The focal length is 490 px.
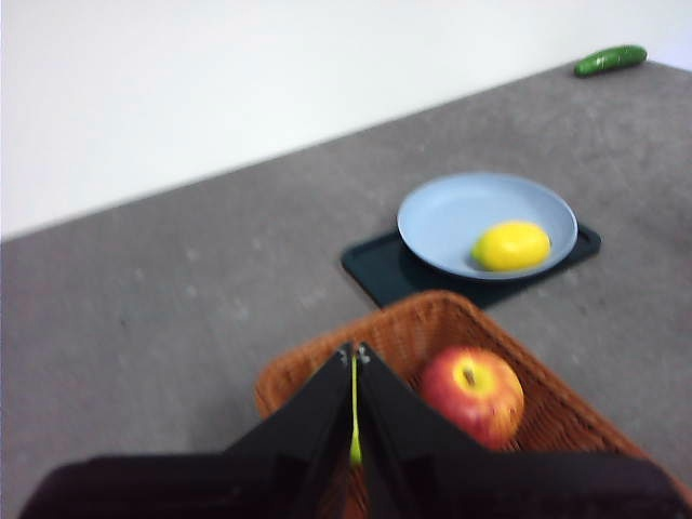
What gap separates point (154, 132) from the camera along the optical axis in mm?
696

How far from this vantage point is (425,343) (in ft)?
1.444

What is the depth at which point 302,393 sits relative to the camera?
0.101m

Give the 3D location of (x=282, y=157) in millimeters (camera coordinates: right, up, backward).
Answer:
(-117, 168, -802)

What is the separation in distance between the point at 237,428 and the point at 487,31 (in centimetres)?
79.2

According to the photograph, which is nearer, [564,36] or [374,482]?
[374,482]

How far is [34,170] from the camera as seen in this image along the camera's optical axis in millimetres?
649

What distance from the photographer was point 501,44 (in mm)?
911

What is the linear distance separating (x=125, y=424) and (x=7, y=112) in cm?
42.7

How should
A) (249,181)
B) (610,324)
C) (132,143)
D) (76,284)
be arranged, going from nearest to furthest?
(610,324) → (76,284) → (132,143) → (249,181)

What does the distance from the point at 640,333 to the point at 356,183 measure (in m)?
0.412

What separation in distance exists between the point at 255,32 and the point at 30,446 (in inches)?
22.30

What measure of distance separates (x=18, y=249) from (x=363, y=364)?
709mm

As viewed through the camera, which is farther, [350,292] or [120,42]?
[120,42]

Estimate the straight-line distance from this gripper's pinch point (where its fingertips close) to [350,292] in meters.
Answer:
0.407

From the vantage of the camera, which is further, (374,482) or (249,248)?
(249,248)

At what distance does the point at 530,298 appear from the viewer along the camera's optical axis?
0.508 m

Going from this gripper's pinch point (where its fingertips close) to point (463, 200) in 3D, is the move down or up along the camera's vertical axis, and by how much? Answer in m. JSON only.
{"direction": "up", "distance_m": 0.106}

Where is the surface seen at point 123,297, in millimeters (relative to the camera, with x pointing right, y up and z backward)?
(-265, -43, -567)

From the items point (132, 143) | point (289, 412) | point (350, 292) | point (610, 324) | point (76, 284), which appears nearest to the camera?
point (289, 412)

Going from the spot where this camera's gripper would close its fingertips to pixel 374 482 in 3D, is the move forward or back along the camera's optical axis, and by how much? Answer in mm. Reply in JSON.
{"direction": "back", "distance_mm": 34}

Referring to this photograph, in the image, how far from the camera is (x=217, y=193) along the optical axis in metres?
0.732

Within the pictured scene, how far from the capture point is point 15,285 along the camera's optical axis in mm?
601

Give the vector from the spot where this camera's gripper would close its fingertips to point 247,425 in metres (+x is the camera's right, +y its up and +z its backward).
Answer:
(-0.092, -0.115, -0.289)

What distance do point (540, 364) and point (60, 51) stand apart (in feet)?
2.082

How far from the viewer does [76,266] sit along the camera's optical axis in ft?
2.039

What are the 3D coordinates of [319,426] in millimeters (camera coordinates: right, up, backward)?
(-6, -29, -87)
